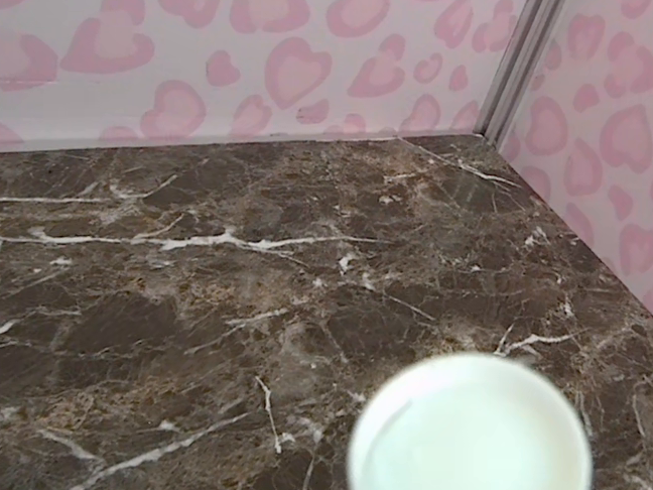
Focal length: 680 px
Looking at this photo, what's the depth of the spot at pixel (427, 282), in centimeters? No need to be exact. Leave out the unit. 59
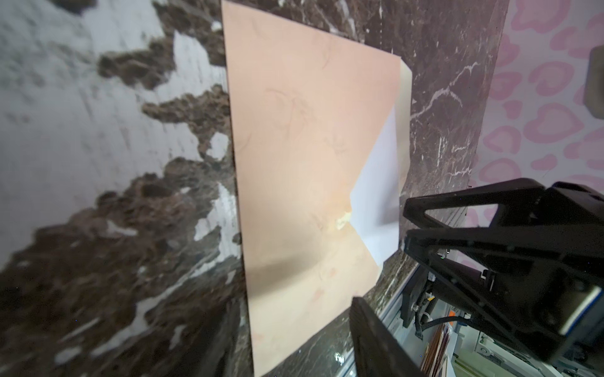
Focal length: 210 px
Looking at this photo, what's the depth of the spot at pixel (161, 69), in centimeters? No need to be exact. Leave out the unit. 6
